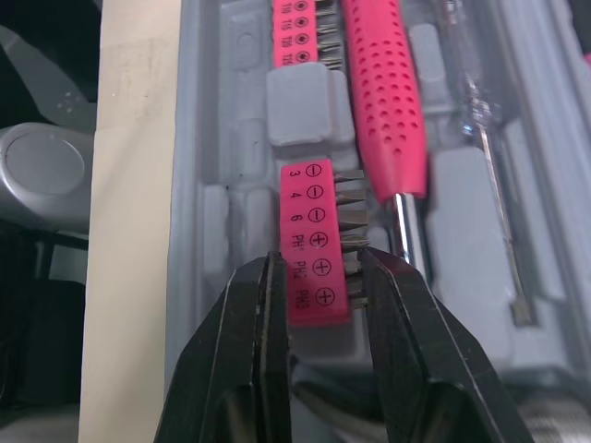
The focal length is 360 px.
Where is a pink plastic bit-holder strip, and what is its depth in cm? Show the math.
Location: (312, 243)
Edges: (281, 247), (340, 240)
Size in the image = √((340 - 281)² + (247 - 240)²) = 59 px
Physical size ≈ 1.7 cm
Depth = focal length · physical size / size in the image = 360 · 1.7 / 59 = 10.4 cm
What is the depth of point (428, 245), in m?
0.106
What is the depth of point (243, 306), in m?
0.069
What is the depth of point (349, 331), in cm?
10.1
